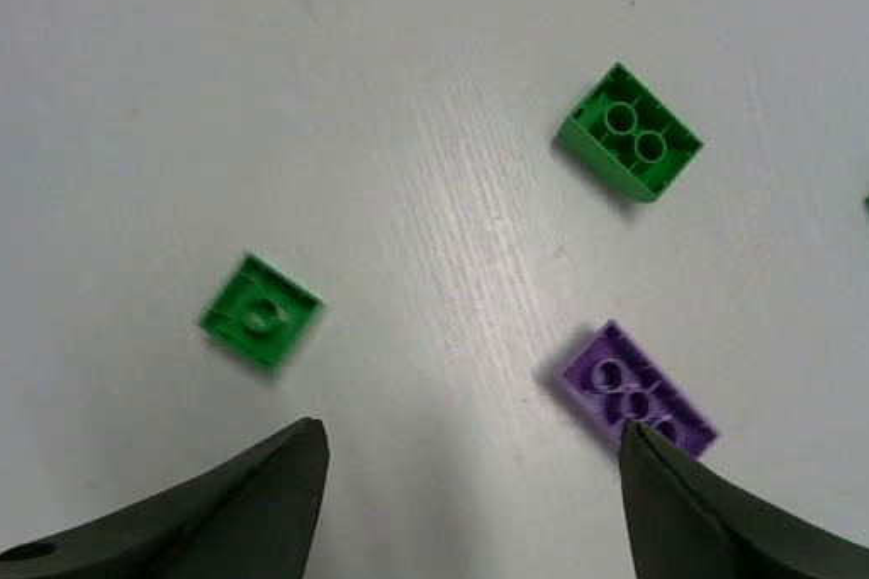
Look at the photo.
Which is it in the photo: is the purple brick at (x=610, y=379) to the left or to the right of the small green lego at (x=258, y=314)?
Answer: Right
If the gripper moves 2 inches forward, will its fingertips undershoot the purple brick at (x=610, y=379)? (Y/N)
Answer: Y
